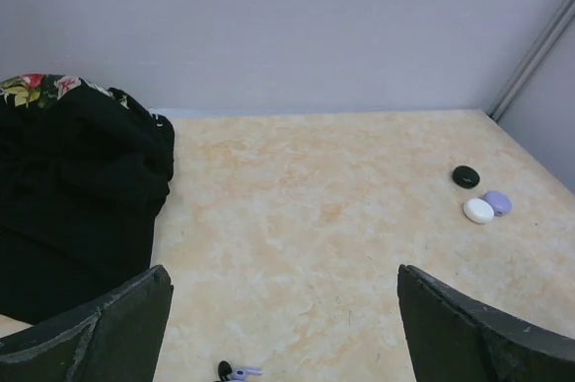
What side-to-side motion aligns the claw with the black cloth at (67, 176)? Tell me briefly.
Approximately 26.1 cm to the left.
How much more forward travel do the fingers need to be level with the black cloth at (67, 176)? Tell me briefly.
25.7 cm in the pointing direction.
